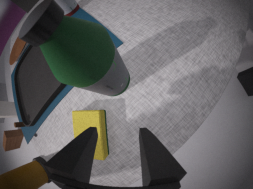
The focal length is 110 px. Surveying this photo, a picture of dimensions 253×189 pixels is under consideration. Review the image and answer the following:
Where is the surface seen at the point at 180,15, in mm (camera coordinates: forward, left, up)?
(184, -130, 191)

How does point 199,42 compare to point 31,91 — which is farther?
point 31,91

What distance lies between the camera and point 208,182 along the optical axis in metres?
0.580

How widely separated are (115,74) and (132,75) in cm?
8.4

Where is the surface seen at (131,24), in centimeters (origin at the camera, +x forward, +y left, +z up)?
(20.1, -1.1, 15.4)

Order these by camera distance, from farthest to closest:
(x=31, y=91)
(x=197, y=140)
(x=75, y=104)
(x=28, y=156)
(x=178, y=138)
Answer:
1. (x=28, y=156)
2. (x=197, y=140)
3. (x=31, y=91)
4. (x=75, y=104)
5. (x=178, y=138)

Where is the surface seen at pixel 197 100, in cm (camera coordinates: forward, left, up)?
(16.4, -12.7, -1.0)

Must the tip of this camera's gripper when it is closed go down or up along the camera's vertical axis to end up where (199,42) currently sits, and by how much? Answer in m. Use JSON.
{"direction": "up", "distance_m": 0.153}

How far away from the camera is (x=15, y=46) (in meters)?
0.304

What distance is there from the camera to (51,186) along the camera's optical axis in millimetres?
863

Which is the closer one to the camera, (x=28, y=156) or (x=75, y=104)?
(x=75, y=104)

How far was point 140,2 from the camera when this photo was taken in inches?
8.10

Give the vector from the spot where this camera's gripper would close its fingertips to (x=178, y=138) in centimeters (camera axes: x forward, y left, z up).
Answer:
(4.8, -10.1, -3.4)

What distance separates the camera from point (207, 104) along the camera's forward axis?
15.9 cm

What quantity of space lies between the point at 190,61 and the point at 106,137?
8.27 inches

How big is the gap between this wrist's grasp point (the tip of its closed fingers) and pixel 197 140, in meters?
0.868

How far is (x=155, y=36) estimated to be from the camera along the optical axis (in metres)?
0.189

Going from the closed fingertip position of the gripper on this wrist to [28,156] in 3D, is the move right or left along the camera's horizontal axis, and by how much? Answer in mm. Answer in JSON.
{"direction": "left", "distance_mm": 1564}

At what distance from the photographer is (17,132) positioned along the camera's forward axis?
36.84 inches

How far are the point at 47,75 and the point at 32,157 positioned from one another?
5.706 ft

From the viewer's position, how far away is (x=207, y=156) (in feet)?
2.075

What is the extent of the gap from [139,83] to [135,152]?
12.4 centimetres

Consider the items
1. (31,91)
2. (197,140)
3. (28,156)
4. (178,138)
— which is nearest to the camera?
(178,138)

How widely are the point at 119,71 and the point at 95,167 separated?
0.657 ft

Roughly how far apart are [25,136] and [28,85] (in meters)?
0.177

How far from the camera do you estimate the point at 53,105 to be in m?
0.212
